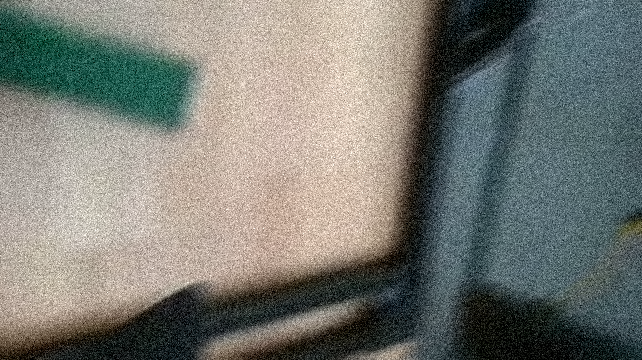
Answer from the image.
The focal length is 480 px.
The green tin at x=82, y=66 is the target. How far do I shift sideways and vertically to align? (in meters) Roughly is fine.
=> Aligning the claw with the green tin at x=82, y=66 in the gripper's frame takes 0.09 m to the left and 0.05 m up.
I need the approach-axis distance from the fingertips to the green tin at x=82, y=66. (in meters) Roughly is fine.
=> The forward offset of the green tin at x=82, y=66 from the gripper's fingertips along the tool axis is 0.09 m.
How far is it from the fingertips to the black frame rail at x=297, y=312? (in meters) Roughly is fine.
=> The gap from the gripper tips to the black frame rail at x=297, y=312 is around 0.24 m.
